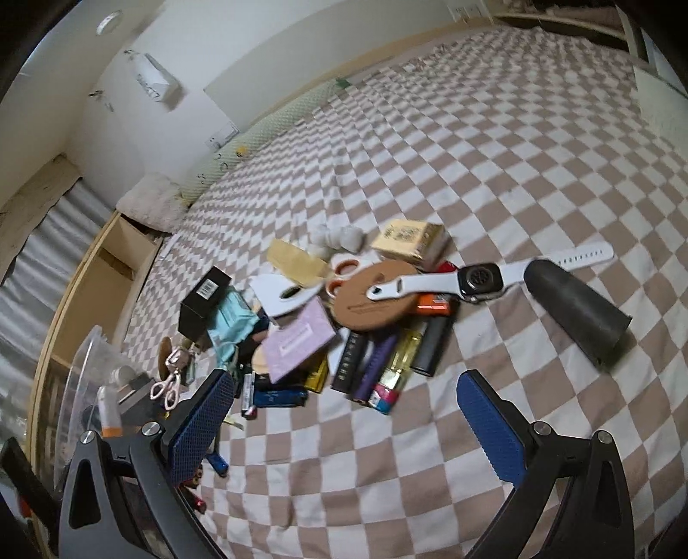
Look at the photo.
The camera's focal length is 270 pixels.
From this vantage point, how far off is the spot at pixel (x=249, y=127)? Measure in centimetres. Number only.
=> 100.1
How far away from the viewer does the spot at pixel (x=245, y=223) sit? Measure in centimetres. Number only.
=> 61.5
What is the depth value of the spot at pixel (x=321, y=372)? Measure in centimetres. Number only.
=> 27.6
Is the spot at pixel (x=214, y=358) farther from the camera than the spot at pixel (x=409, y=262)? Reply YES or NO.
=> YES
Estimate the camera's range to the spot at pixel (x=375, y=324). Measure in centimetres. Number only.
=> 24.0
